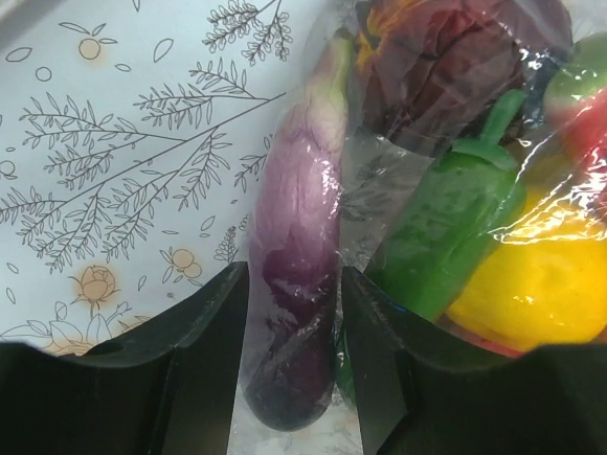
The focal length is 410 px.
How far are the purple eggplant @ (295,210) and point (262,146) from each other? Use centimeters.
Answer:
~5.8 cm
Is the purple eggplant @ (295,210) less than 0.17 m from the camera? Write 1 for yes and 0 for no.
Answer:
1
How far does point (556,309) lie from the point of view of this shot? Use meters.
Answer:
~0.127 m
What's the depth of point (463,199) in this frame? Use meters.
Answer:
~0.126 m
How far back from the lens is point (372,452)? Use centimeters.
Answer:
~9.1 cm
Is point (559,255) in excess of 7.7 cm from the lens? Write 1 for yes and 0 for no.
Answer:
1
